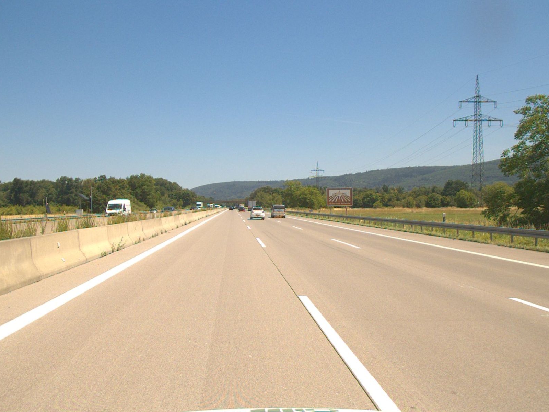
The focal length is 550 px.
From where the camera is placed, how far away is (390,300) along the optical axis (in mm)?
9408

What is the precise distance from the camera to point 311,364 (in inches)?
216

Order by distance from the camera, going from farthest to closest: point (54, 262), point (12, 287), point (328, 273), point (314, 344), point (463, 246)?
point (463, 246) > point (328, 273) > point (54, 262) > point (12, 287) > point (314, 344)

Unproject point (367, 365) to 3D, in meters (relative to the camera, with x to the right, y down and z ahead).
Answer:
(0.92, 1.50, 5.49)

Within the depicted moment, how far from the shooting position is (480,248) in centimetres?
2232

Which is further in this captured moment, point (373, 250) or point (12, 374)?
point (373, 250)

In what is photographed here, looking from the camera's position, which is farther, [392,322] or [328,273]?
[328,273]

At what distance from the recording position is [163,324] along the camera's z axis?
7281mm

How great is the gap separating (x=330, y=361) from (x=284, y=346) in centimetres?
65

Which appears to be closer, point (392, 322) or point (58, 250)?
point (392, 322)

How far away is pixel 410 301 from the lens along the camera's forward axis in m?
9.26

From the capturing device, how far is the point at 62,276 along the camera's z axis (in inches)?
470

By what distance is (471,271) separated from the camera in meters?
14.0

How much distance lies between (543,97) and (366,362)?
3899 cm

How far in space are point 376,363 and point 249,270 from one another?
8.27m

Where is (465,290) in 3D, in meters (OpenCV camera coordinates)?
(3.66, 1.55, 10.68)

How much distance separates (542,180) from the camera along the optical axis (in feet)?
133

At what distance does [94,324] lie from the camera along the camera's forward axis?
715cm

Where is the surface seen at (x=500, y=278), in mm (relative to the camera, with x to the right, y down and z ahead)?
(5086, 1567, 12564)

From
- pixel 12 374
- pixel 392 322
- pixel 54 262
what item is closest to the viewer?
pixel 12 374

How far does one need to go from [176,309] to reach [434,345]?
151 inches

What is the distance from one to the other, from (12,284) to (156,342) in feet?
15.7

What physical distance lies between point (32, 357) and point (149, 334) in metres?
1.41
